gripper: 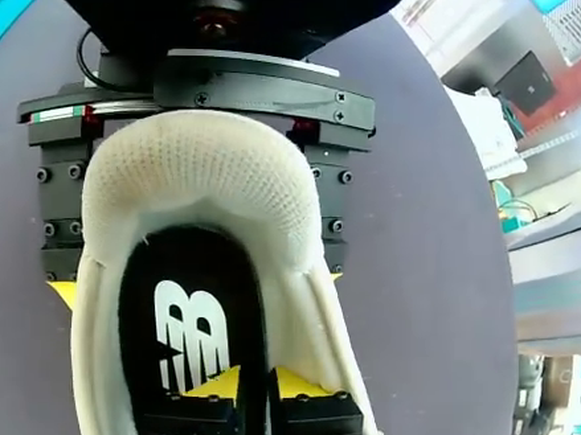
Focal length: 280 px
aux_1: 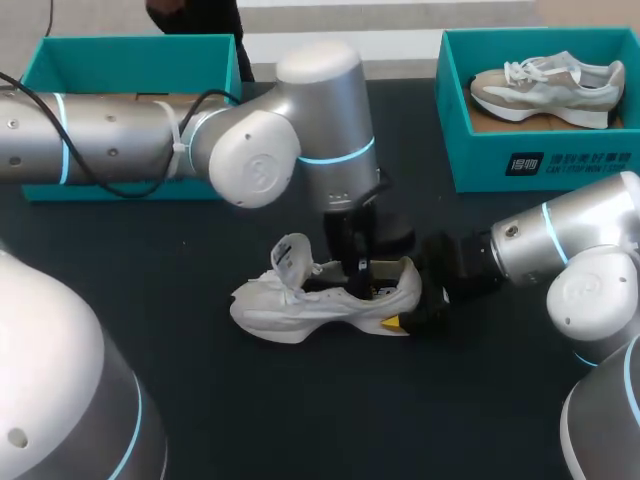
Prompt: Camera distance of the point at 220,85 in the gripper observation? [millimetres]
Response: 77 millimetres

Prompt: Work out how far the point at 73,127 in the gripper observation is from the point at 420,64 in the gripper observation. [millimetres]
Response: 488 millimetres

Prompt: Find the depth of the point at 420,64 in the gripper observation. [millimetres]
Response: 385 millimetres

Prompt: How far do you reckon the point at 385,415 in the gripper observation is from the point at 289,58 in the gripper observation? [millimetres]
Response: 221 millimetres

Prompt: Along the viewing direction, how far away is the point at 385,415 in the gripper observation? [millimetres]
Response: 158 millimetres

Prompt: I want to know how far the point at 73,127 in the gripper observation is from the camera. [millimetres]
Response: 69 millimetres

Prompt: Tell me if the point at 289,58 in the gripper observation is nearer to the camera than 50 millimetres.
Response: nope

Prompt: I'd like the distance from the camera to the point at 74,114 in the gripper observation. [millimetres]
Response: 69 millimetres

